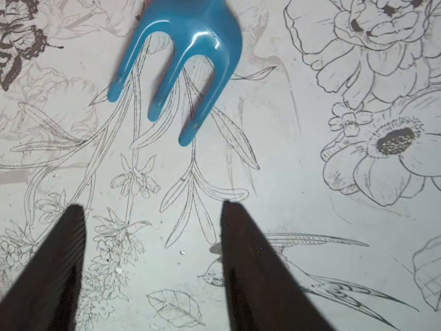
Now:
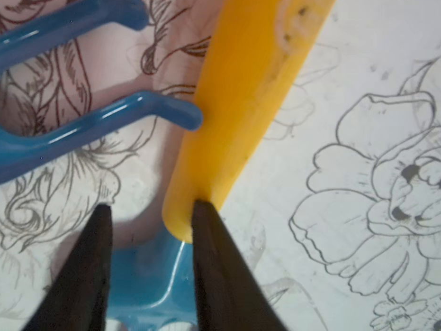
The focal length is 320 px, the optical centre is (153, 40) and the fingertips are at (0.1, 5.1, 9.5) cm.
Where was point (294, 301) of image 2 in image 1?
[278, 79]
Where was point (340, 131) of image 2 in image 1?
out of view
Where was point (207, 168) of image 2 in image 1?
out of view
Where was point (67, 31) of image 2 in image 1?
out of view
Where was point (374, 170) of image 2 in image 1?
out of view
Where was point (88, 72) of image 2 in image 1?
out of view
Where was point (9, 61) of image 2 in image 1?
out of view
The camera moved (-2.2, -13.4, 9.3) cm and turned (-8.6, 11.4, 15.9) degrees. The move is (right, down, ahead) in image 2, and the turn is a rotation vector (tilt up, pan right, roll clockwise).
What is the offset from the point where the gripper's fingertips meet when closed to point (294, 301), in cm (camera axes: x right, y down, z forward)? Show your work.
Match in image 1: (278, 79)
Lens distortion: small
Without the rotation = (278, 79) rotated by (8.6, -11.4, -15.9) degrees = (209, 5)
Disparity in y = 5 - 301 = -296 px
Pixels from centre = 5 - 40 = -35 px
Depth = (focal length · move down - pixels from centre · move ahead) / disparity = (320 · (-13.4) - (-35) · 9.3) / (-296) = (-4288 - (-325.5)) / (-296) = -3962.5 / (-296) = 13.4 cm
Right of the camera ≈ 5.9 cm
Down from the camera ≈ 10.2 cm
From the fingertips = (right, down, depth) - fingertips = (5.9, 10.2, 13.4) - (0.1, 5.1, 9.5) = (5.8, 5.1, 3.9) cm
Between the fingers? no
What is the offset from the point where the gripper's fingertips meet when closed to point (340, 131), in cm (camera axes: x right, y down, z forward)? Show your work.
Match in image 1: out of view, so can't triangulate
Depth by eye ≈ 11.3 cm
Right of the camera ≈ 6.6 cm
Down from the camera ≈ 3.0 cm
From the fingertips = (right, down, depth) - fingertips = (6.6, 3.0, 11.3) - (0.1, 5.1, 9.5) = (6.5, -2.1, 1.8) cm
Between the fingers? no
